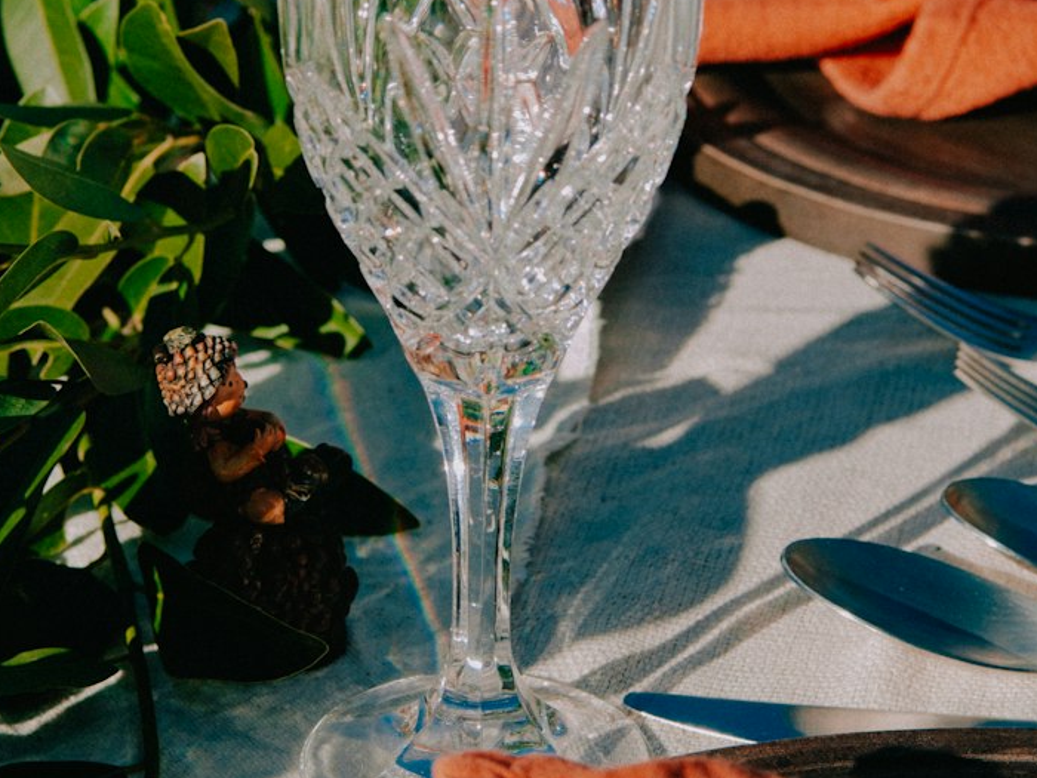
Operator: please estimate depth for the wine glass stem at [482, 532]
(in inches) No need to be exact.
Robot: 24 in, roughly.
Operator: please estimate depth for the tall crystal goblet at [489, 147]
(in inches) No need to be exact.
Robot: 23 in, roughly.
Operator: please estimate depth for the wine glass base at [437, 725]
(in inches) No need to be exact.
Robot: 25 in, roughly.
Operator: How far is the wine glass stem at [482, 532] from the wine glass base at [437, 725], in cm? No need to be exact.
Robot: Approximately 4 cm.
